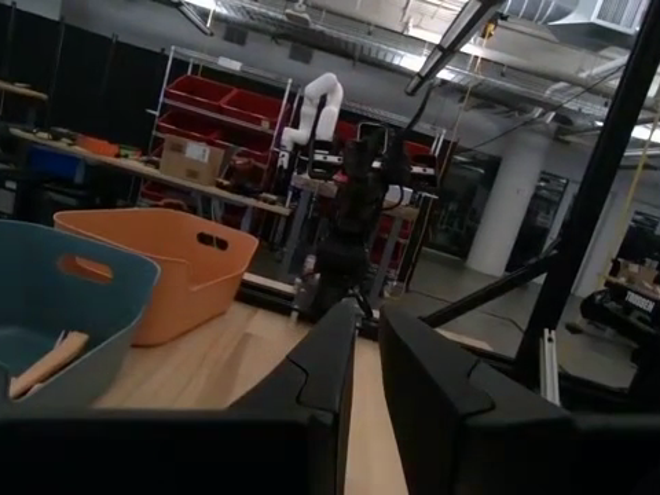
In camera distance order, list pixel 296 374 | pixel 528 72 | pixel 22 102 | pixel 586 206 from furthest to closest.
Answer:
pixel 528 72, pixel 22 102, pixel 586 206, pixel 296 374

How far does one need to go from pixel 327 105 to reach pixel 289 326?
1.975 meters

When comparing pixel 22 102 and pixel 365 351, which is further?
pixel 22 102

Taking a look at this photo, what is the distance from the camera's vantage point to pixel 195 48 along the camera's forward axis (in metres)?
4.674

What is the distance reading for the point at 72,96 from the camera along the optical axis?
393.2cm

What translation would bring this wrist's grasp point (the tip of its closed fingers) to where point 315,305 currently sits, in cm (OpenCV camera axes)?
(-3.5, 8.0, 65.3)

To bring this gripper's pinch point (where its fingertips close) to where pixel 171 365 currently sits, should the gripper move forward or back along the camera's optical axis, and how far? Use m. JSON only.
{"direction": "forward", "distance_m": 0.393}

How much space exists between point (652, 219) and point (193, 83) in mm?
4996

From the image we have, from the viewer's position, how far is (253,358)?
57.7 cm

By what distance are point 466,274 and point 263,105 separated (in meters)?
3.042

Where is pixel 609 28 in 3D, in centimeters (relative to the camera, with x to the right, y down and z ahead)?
(199.9, -156.6, 315.2)

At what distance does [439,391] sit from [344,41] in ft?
16.876

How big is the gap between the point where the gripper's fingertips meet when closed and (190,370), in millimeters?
443

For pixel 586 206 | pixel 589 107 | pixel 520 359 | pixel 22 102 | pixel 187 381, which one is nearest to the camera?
pixel 187 381

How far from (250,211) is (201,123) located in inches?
57.01

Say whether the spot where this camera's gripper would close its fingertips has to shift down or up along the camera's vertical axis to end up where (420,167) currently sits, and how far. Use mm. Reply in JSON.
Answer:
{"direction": "up", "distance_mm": 135}

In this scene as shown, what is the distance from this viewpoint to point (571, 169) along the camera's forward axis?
17.180 feet

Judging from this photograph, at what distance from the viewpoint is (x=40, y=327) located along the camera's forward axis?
47.5cm

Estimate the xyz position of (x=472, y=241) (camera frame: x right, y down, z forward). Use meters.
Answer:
(1.725, -0.074, 5.384)

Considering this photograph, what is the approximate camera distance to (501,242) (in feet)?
17.432

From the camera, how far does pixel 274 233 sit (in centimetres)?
339.5

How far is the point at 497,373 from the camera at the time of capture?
6.9cm

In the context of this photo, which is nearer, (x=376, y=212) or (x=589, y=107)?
(x=376, y=212)

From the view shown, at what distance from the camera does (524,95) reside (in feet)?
16.209

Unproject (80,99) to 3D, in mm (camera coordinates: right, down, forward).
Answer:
(-2215, -1312, 3943)

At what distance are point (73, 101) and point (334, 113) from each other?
2.782 metres

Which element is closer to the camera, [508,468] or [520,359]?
[508,468]
